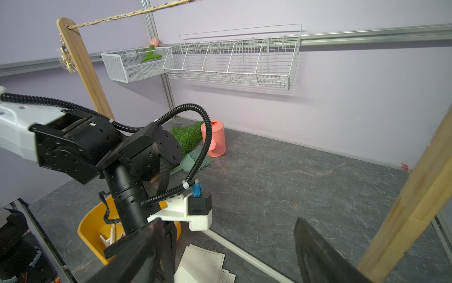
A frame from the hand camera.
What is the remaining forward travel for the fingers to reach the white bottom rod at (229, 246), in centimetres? Around 17.4 cm.
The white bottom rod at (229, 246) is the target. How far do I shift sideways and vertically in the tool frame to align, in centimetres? Right by 0.4 cm and down by 30.7 cm.
